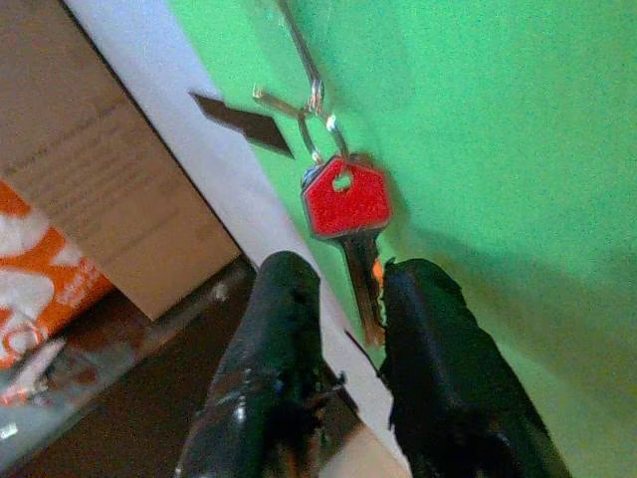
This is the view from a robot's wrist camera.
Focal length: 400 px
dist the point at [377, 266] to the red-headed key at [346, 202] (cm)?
about 2.1 centimeters
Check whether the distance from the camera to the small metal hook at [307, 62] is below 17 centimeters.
yes
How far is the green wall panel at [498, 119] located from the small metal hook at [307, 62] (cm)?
about 4.7 centimeters
